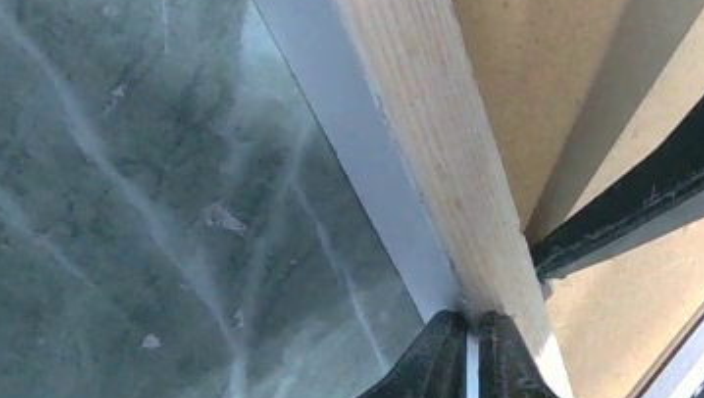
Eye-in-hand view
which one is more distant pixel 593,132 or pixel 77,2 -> Pixel 593,132
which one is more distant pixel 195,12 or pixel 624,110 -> Pixel 624,110
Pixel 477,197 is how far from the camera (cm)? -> 12.5 centimetres
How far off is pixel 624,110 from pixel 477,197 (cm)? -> 5.5 centimetres
